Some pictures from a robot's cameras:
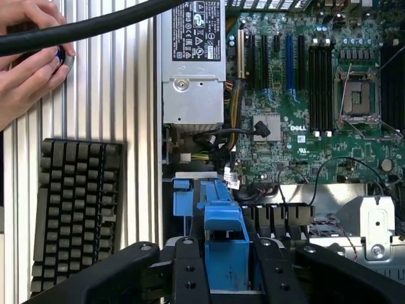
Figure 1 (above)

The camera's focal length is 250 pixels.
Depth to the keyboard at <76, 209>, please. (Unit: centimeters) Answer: Around 39.0cm.
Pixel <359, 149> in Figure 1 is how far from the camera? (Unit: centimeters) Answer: Around 41.9cm.
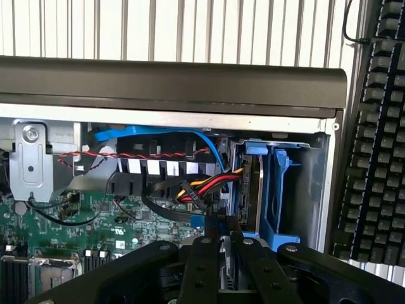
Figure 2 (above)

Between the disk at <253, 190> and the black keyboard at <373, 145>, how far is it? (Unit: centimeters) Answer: Around 21.2cm.
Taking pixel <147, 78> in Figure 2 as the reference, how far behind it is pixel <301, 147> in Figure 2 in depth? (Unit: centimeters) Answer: Around 4.1cm.
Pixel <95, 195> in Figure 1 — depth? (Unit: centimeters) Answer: Around 38.4cm.
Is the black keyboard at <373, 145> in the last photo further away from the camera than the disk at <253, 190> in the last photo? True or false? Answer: True.
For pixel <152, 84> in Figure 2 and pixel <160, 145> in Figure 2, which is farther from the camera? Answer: Pixel <160, 145> in Figure 2.
